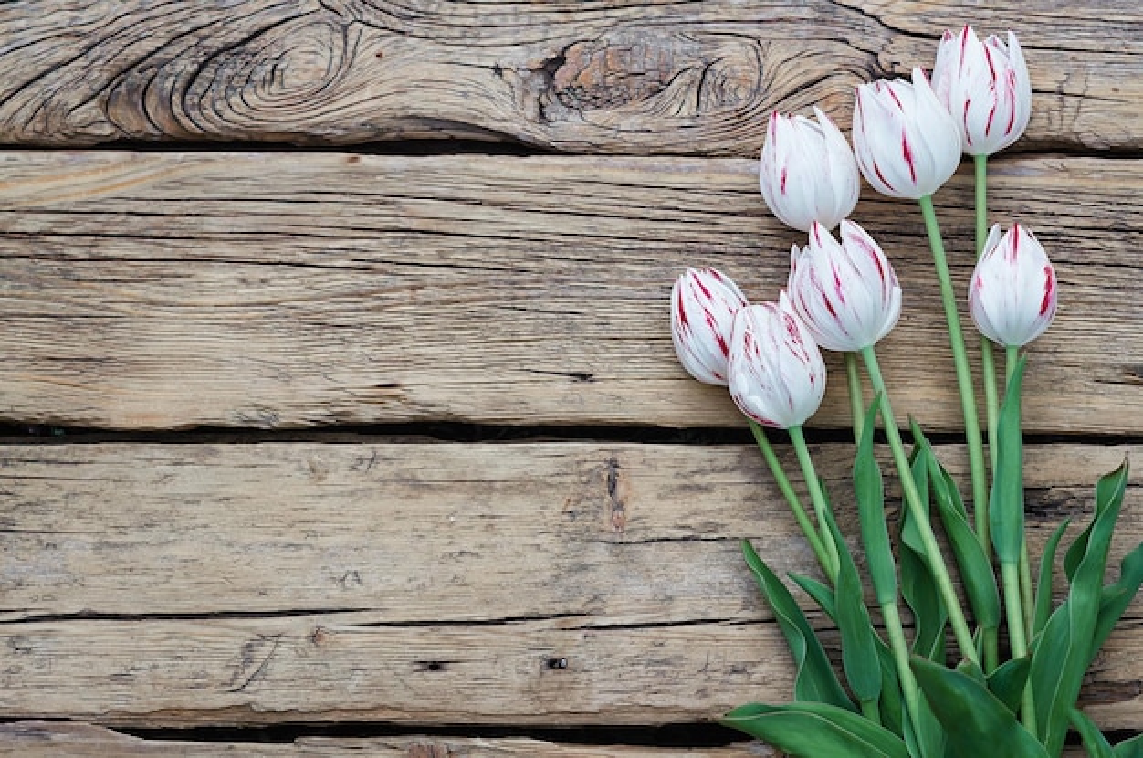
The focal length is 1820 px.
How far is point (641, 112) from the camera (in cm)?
88.2
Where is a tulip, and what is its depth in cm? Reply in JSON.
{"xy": [775, 366], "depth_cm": 80.0}
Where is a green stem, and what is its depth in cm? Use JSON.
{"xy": [985, 349], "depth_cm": 84.1}
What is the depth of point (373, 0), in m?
0.89
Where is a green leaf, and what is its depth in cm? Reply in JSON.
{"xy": [921, 572], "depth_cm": 83.6}
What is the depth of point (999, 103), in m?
0.82
